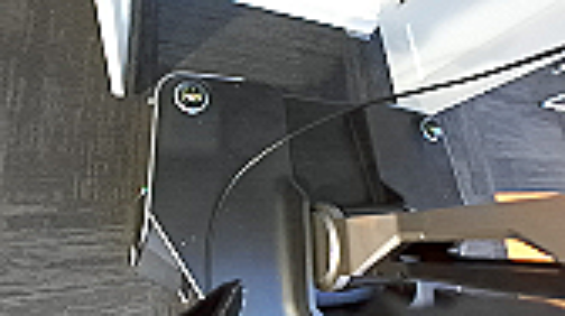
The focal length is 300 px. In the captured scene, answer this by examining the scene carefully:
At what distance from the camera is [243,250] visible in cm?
44.3

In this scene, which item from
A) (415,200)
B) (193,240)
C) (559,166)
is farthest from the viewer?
(559,166)

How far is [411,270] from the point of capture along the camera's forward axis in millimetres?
328

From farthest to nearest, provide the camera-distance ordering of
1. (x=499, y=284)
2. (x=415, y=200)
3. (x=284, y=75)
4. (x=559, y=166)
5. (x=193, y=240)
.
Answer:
(x=559, y=166) → (x=284, y=75) → (x=415, y=200) → (x=193, y=240) → (x=499, y=284)

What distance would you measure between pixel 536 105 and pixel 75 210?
73.12 inches

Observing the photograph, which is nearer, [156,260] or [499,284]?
[499,284]

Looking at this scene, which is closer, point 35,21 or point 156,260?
point 156,260

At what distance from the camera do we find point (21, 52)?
667 mm

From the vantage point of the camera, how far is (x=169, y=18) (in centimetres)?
81.4

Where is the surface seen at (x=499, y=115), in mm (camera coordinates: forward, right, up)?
(1282, 945, 216)

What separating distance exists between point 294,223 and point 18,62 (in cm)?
70.2

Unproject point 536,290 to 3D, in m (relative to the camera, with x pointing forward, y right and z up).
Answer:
(0.225, 0.194, -0.094)

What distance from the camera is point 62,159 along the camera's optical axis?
65.1 cm

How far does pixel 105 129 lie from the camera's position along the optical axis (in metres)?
0.698

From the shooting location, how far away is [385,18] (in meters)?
0.954

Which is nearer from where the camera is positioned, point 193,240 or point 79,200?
point 193,240

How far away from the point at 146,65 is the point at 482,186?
1220 mm

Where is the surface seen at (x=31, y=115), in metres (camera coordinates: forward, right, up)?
(0.648, -0.533, 0.109)

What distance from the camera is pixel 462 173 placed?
3.660 ft

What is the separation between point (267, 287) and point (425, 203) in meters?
0.383

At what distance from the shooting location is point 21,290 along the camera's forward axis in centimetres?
57.7

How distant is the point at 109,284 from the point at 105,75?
0.480m

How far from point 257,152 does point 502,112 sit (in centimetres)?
129.5
